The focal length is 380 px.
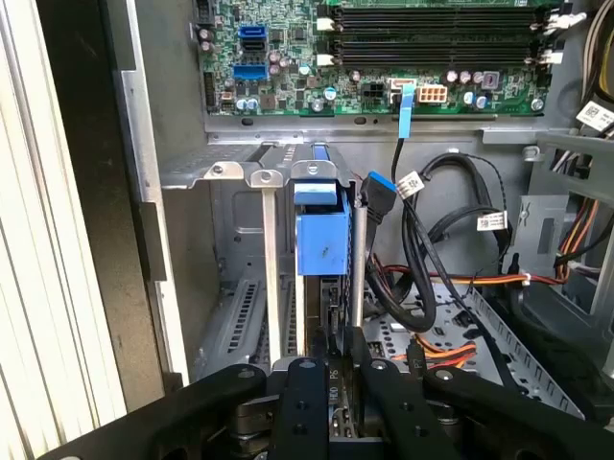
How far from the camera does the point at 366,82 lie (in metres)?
0.268

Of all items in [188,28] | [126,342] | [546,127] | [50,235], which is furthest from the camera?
[50,235]

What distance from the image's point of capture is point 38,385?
1.276ft

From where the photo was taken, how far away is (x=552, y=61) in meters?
0.248

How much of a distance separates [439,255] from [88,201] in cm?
27.5

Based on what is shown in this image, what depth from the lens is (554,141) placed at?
0.859ft

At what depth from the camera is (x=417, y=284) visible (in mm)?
269

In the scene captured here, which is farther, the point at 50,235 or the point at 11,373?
the point at 11,373

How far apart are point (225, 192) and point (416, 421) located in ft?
0.840

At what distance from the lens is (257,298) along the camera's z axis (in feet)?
0.973

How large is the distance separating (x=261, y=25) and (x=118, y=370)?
0.230 metres

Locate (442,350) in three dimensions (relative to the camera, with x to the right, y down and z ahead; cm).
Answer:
(9.4, 8.1, 26.3)

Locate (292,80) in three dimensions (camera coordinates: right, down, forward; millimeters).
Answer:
(-11, -111, 271)

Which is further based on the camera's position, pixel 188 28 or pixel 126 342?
pixel 188 28

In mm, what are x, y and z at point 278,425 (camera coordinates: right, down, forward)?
(-6, 42, 83)

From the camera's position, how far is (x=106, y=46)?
0.392ft

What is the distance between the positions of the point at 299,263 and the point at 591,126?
23.7 centimetres

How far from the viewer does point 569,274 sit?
29.6 centimetres

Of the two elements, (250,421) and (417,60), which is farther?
(417,60)

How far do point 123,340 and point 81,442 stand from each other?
8.1 cm

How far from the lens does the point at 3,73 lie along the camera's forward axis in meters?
0.287

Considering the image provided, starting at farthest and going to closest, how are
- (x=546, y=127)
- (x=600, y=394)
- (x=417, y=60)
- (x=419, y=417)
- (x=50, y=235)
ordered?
(x=50, y=235) > (x=546, y=127) > (x=417, y=60) > (x=600, y=394) > (x=419, y=417)

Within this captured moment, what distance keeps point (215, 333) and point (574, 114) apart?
0.311 m
